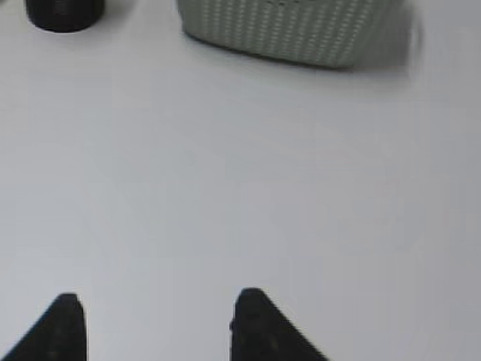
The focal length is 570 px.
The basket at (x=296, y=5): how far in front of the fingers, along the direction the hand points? 385 millimetres or so.
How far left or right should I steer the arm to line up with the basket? It comes to 113 millimetres right.
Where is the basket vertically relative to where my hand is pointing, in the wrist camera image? About 37 millimetres up.
